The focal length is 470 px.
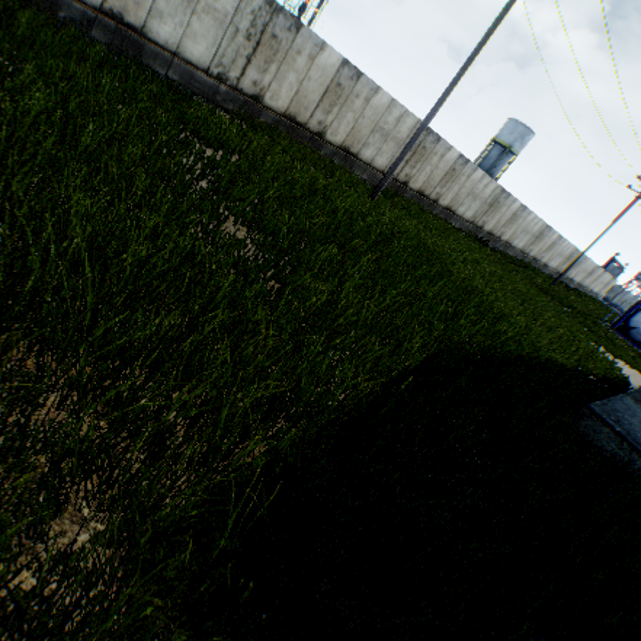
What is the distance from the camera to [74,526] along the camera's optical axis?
2418 millimetres

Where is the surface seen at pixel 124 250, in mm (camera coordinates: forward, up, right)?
(4128, 652, -1823)

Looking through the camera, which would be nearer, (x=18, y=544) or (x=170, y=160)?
(x=18, y=544)

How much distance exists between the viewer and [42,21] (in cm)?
1024

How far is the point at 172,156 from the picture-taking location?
754cm

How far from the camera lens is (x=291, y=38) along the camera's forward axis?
15658 millimetres

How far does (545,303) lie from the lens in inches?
937

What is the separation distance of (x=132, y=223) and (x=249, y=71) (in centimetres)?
1321

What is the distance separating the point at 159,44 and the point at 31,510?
14847 millimetres

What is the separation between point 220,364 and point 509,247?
3936 cm

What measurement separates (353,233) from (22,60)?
7474 millimetres

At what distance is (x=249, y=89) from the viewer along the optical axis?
52.5 feet

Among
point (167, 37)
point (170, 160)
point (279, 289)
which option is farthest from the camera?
point (167, 37)

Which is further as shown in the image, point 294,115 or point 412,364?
point 294,115

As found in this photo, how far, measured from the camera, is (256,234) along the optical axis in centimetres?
725

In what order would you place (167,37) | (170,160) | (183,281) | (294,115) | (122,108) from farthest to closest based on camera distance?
(294,115), (167,37), (122,108), (170,160), (183,281)

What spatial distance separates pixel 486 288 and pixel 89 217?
13.0m

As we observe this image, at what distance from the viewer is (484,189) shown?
99.7 ft

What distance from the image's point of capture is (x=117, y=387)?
2.86 meters

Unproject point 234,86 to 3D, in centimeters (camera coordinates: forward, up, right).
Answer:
(1561, 810, -301)

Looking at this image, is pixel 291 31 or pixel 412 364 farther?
pixel 291 31

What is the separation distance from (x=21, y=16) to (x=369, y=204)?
10585 millimetres

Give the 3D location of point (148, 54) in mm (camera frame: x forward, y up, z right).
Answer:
(13253, 7970, -5154)
